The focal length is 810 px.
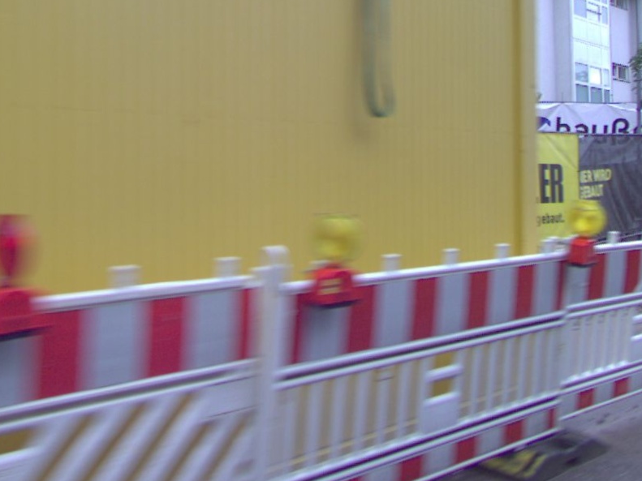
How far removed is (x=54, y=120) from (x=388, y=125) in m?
1.78

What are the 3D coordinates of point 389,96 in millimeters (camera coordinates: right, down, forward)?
(316, -662, 3851)

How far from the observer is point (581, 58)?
28028mm

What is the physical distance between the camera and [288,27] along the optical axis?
334 cm

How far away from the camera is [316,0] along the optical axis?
343 cm

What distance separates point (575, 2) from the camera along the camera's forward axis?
91.1ft

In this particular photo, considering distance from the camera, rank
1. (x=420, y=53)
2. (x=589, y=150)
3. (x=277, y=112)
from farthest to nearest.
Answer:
(x=589, y=150) > (x=420, y=53) > (x=277, y=112)

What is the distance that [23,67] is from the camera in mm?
2486

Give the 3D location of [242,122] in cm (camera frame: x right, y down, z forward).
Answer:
(-32, -45, 319)

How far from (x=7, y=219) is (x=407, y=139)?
2092mm

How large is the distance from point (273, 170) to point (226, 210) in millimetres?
290

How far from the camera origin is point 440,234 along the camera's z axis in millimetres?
4180

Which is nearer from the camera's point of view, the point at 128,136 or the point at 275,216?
the point at 128,136

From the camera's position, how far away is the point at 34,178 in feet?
8.29

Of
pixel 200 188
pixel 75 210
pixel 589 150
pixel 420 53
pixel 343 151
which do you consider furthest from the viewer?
pixel 589 150

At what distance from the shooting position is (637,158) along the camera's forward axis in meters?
15.0

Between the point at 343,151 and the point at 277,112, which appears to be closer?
the point at 277,112

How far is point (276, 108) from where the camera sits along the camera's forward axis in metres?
3.30

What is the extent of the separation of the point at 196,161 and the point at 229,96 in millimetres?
308

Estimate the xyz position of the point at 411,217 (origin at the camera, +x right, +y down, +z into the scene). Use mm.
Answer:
(432, -112, 4033)

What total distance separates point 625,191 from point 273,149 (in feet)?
42.1

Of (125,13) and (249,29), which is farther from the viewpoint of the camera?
(249,29)

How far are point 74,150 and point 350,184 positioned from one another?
1.41 m
